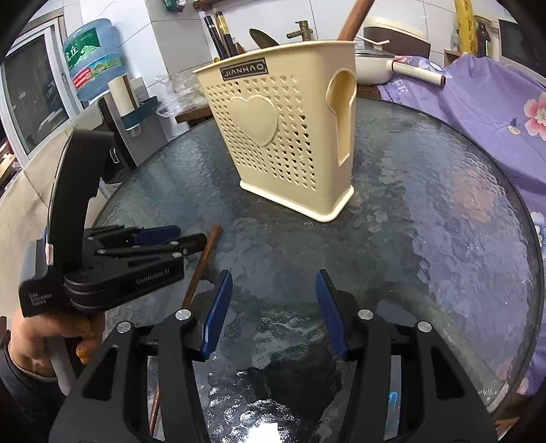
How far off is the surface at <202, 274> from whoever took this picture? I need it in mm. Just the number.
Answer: 187
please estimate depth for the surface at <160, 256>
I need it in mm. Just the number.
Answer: 130
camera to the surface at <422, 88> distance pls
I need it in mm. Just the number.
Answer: 423
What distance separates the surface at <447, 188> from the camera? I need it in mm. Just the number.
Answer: 195
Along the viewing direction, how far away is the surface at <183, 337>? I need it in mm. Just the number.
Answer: 65
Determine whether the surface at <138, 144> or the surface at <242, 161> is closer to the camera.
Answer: surface at <242, 161>
